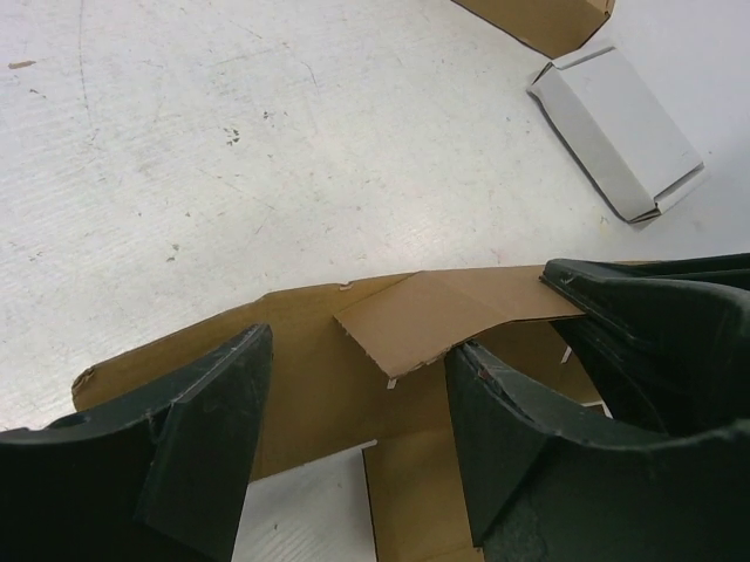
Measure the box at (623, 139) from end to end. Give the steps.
Physical size: about 13.6 cm
Edge pixels: (561, 57), (673, 204)
Apparent size = sqrt((673 - 561)^2 + (204 - 57)^2) = 185 px
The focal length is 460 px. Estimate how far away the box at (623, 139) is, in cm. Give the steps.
Depth = focal length * physical size / apparent size = 460 * 13.6 / 185 = 33.8 cm
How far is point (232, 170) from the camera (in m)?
0.26
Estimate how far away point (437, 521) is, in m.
0.23
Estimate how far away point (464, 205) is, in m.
0.30
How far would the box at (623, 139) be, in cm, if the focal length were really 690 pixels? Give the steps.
Depth = focal length * physical size / apparent size = 690 * 13.6 / 185 = 50.7 cm
